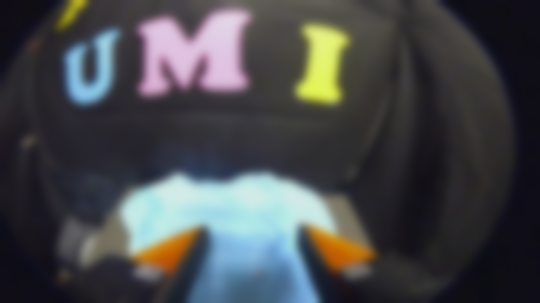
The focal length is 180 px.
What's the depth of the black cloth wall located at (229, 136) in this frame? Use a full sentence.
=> In camera coordinates, the black cloth wall located at (229, 136) has a depth of 59.8 centimeters.
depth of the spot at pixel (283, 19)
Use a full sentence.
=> The spot at pixel (283, 19) is at a depth of 40.4 centimeters.
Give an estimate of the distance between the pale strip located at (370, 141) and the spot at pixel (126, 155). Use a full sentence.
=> The distance separating the pale strip located at (370, 141) and the spot at pixel (126, 155) is roughly 100.9 centimeters.
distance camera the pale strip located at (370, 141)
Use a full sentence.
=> The pale strip located at (370, 141) is at a depth of 69.1 centimeters.
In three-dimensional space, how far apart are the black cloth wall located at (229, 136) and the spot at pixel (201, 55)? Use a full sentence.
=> Measured in 3D, the distance from the black cloth wall located at (229, 136) to the spot at pixel (201, 55) is 32.2 centimeters.
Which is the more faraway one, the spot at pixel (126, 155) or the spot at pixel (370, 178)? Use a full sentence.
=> Comparing the spot at pixel (126, 155) with the spot at pixel (370, 178), the object at greater depth is the spot at pixel (370, 178).
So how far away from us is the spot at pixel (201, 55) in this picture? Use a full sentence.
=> The spot at pixel (201, 55) has a depth from the camera of 43.7 centimeters.
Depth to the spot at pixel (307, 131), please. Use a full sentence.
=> In this image, the depth of the spot at pixel (307, 131) is roughly 63.0 centimeters.
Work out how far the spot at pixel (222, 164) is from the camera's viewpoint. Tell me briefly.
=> The depth of the spot at pixel (222, 164) is 65.0 centimeters.
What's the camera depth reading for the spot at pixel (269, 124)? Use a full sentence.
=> The distance from the camera to the spot at pixel (269, 124) is 59.7 centimeters.
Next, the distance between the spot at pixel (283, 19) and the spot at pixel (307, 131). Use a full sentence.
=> Between the spot at pixel (283, 19) and the spot at pixel (307, 131), the distance is 44.7 centimeters.
